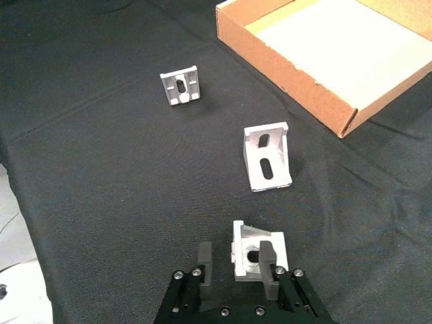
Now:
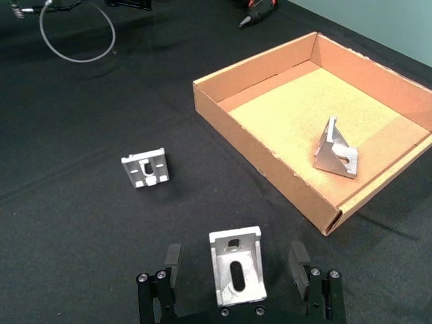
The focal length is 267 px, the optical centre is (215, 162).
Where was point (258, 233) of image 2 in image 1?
[285, 128]
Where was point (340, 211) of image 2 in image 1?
[356, 109]
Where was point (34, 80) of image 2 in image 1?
[59, 16]
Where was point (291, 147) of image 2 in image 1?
[309, 67]
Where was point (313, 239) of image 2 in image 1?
[330, 141]
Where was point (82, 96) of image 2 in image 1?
[108, 30]
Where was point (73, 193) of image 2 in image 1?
[116, 112]
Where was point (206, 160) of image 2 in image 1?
[231, 81]
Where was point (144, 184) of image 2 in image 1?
[179, 102]
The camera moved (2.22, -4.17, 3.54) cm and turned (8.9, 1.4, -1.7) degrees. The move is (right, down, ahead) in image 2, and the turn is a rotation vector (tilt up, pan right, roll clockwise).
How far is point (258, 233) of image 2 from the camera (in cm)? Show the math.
Match in image 1: (285, 128)
Lens distortion: small
Corrected for the turn = (285, 128) rotated by (-8.9, -1.4, 1.7) degrees = (278, 172)
Disparity in y = 172 - 233 = -61 px
Pixels from centre = 172 - 162 = 10 px
Depth = (focal length · move down - pixels from centre · move ahead) / disparity = (267 · (-4.17) - 10 · 3.54) / (-61) = (-1113.39 - 35.4) / (-61) = -1148.79 / (-61) = 18.8 cm
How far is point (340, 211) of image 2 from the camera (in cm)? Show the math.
Match in image 1: (356, 109)
Lens distortion: small
Corrected for the turn = (356, 109) rotated by (-8.9, -1.4, 1.7) degrees = (346, 155)
Disparity in y = 155 - 211 = -56 px
Pixels from centre = 155 - 162 = -7 px
Depth = (focal length · move down - pixels from centre · move ahead) / disparity = (267 · (-4.17) - (-7) · 3.54) / (-56) = (-1113.39 - (-24.78)) / (-56) = -1088.61 / (-56) = 19.4 cm
